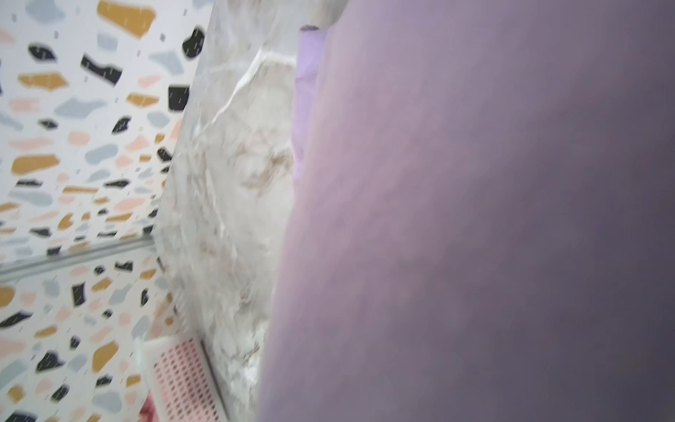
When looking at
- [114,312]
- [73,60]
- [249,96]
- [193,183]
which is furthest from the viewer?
[114,312]

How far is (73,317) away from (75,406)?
185 mm

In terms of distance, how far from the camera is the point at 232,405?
493 millimetres

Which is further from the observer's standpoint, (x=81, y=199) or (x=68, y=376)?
(x=68, y=376)

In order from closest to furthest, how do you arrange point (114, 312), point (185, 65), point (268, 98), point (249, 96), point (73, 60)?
point (268, 98) → point (249, 96) → point (73, 60) → point (185, 65) → point (114, 312)

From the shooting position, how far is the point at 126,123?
1.297 ft

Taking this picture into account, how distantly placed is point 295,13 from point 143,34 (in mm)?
236

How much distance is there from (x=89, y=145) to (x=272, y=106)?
375 mm

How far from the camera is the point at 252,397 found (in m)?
0.415

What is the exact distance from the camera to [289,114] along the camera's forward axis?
233 millimetres

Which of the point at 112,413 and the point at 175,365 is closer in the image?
the point at 175,365

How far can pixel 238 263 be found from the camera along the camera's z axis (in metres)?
0.362

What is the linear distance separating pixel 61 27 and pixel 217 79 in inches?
6.28

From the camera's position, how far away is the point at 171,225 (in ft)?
1.851

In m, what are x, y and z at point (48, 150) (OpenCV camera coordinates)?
(-0.448, -0.089, 0.370)

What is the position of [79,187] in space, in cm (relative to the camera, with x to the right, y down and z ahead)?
(-49.5, -4.2, 46.0)

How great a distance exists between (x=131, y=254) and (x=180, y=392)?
1.451ft

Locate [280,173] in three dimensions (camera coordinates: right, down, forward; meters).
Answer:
(-0.061, -0.038, 0.257)

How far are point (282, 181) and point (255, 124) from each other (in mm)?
73

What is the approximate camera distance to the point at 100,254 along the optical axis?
2.157 feet

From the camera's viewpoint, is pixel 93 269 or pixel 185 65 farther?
pixel 93 269

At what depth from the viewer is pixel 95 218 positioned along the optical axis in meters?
0.559

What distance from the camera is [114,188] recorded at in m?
0.507
